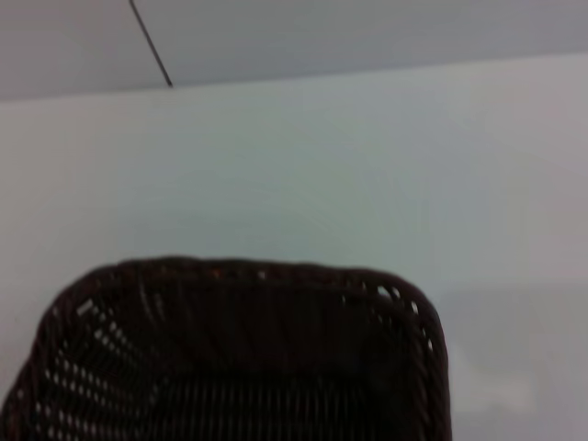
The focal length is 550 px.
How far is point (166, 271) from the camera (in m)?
0.31
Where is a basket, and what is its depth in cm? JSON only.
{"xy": [170, 349], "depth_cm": 36.0}
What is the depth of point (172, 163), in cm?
45.5
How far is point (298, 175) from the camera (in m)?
0.43
